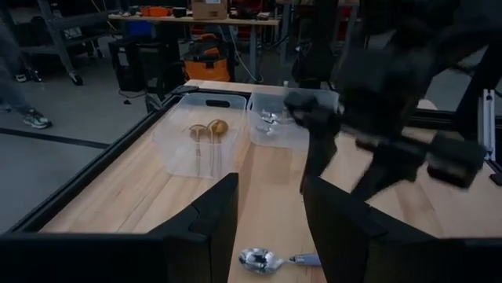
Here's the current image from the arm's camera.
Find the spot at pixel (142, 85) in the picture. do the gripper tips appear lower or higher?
lower
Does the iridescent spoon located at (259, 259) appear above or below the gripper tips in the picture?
below
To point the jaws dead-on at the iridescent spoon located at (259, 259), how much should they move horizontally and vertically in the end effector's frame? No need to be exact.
left by 3 millimeters, then down by 181 millimeters
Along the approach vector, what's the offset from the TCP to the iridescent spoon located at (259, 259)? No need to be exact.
144 millimeters
